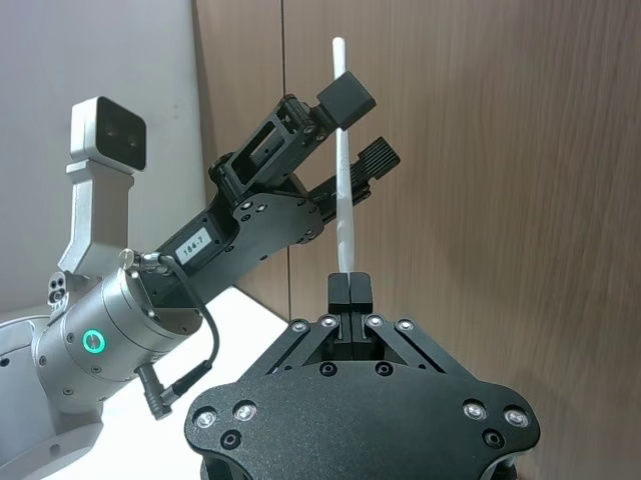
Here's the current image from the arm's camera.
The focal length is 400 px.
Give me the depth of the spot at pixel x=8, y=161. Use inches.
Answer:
about 26.7 inches
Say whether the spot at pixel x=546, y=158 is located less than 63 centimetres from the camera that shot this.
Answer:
yes
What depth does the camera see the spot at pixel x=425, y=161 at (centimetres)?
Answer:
about 41.0 centimetres
